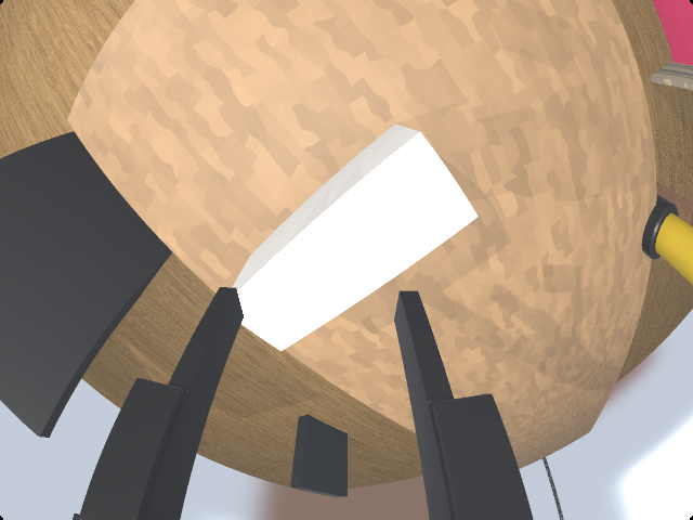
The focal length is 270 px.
<question>The spot at pixel (487,98) is how far from the camera, in mm? Just the number.</question>
<answer>153</answer>
<question>Need depth of the block at (351,237) from the camera. (in mm) Just the number.</question>
<answer>136</answer>
<question>Which is closest to the camera between the spot at pixel (109,166) and the spot at pixel (302,42)?</question>
<answer>spot at pixel (302,42)</answer>
